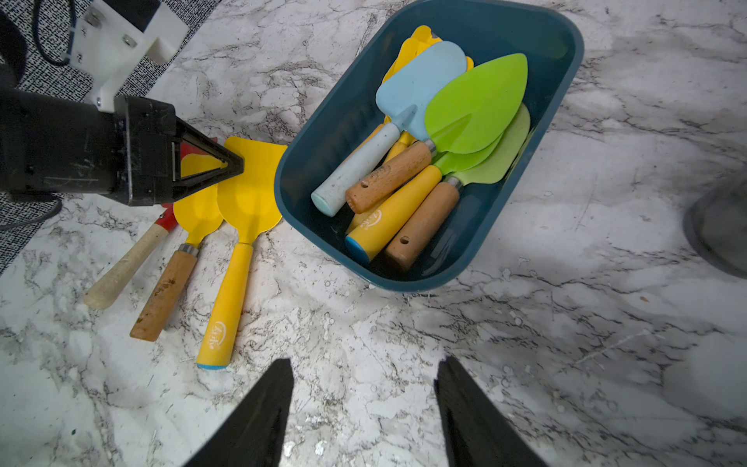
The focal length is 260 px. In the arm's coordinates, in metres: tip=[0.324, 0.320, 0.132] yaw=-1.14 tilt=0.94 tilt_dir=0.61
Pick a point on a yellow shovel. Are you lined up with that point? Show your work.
Yellow shovel: pixel (247, 206)
Going straight down, the gripper lands at: (402, 369)
Gap right in the image ≈ -0.156 m
Gap up in the image ≈ 0.144 m
Image right, in the arm's axes = (cos(yaw), sin(yaw)) = (cos(-1.14), sin(-1.14)) = (0.418, -0.909)
Image up, in the arm's axes = (-sin(yaw), cos(yaw)) = (0.909, 0.418)
Move = gap right × image right + gap up × image up = -0.156 × (0.418, -0.909) + 0.144 × (0.909, 0.418) = (0.066, 0.202) m
Goal = tip + move = (0.324, 0.320) + (0.066, 0.202) = (0.390, 0.522) m
Distance to move = √(0.066² + 0.202²) = 0.213 m
Lined up (within 0.02 m)? 0.213 ≥ 0.02, so no
